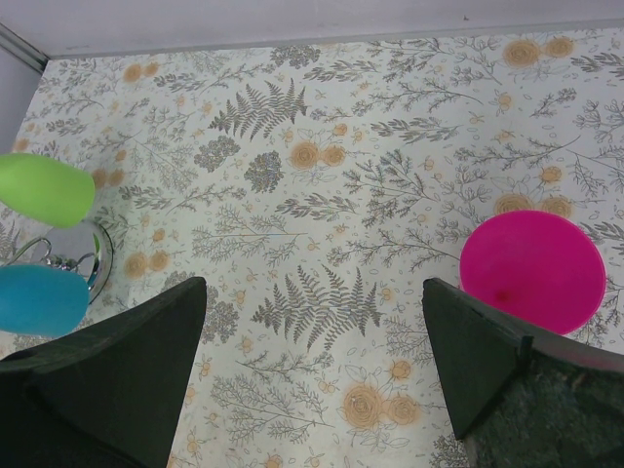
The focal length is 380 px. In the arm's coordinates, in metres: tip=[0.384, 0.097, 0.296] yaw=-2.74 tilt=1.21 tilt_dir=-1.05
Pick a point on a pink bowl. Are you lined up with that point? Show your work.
Pink bowl: at (529, 263)
Where the gripper would land, going straight down: (398, 335)
Error right in the picture: about 0.104 m
Error up in the picture: about 0.033 m
Picture right, in the arm's axes = (cos(yaw), sin(yaw)) = (cos(-2.74), sin(-2.74)) = (-0.920, -0.391)
Picture up, in the arm's axes = (-sin(yaw), cos(yaw)) = (0.391, -0.920)
Move = error right * picture right + error up * picture up = 0.104 * (-0.920, -0.391) + 0.033 * (0.391, -0.920) = (-0.083, -0.071) m
New position = tip + move = (0.384, 0.097) + (-0.083, -0.071) = (0.301, 0.026) m
Length of the move = sqrt((-0.083)^2 + (-0.071)^2) = 0.109 m
Lined up (within 0.02 m)? 0.109 >= 0.02, so no
